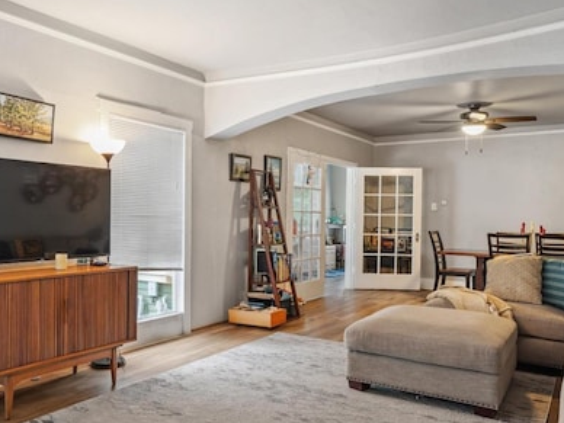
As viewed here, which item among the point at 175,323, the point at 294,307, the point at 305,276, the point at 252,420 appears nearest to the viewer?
the point at 252,420

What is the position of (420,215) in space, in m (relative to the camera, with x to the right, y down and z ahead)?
(2.24, 0.07, 8.63)

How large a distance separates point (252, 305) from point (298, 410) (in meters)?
2.55

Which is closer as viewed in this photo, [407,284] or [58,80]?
[58,80]

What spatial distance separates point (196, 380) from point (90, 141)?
203 cm

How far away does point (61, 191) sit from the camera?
3.66 metres

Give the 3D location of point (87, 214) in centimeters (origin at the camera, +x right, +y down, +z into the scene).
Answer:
(-147, 2, 385)

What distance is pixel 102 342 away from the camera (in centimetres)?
357

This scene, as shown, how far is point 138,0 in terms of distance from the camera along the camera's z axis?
347 centimetres

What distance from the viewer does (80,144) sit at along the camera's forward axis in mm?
4031

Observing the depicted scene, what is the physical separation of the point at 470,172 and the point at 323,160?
2638 millimetres

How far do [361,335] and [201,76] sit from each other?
3.13m

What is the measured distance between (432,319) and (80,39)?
337 cm

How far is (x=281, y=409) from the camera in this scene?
10.7ft

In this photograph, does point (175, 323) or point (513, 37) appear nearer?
point (513, 37)

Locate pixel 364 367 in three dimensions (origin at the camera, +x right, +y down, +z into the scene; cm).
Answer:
(55, 106, 359)

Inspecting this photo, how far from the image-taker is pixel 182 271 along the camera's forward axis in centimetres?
514

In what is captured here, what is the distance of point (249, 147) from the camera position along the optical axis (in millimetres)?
6134

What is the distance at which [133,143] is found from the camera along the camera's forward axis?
14.9 feet

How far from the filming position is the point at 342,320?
6.05 metres

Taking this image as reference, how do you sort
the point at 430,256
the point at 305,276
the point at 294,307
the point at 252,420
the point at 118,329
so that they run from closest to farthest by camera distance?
the point at 252,420
the point at 118,329
the point at 294,307
the point at 305,276
the point at 430,256

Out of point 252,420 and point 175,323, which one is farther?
point 175,323

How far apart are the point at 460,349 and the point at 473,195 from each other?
5.89 m
